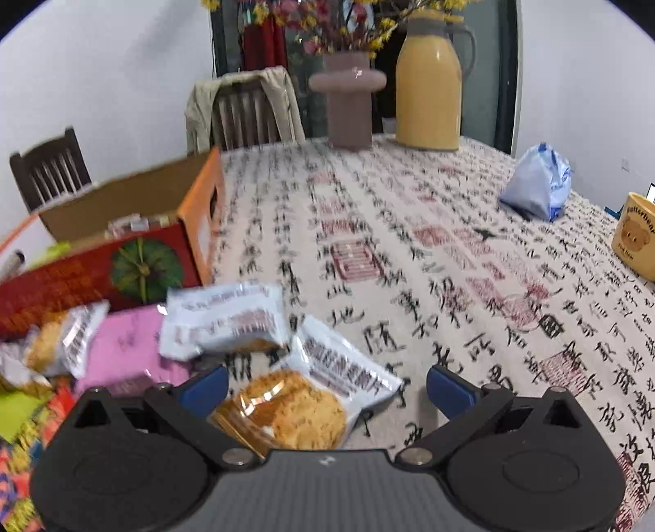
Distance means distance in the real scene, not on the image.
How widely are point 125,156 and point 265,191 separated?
1.637m

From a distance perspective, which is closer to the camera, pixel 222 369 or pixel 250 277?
pixel 222 369

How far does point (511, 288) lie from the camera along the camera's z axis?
0.695 feet

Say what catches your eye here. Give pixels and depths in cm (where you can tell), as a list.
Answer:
- blue bag (536,183): 28.8 cm
- white cookie packet (303,396): 14.0 cm
- box (123,266): 17.8 cm
- script-printed tablecloth (450,266): 23.7 cm
- pink vase (348,102): 49.4 cm
- yellow bear mug (634,233)

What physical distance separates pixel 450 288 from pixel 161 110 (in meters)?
1.995

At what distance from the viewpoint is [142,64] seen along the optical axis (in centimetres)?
116.3

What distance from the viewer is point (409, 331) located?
0.610 feet

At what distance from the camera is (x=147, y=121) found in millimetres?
1398

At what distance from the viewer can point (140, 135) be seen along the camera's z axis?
1417 millimetres

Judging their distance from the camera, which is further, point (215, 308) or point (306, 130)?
point (306, 130)

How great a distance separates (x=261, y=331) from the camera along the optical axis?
0.174 meters

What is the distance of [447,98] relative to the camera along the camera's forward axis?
47.8cm

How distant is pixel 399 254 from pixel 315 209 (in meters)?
0.124

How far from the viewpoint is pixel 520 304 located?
0.648 feet

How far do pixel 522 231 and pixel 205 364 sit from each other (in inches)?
12.92

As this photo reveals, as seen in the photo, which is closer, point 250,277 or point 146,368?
point 146,368

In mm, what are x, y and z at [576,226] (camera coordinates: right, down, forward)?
(332, -92, 299)

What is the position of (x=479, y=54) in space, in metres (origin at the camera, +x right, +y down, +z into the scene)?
(1.240, -1.972, 1.669)
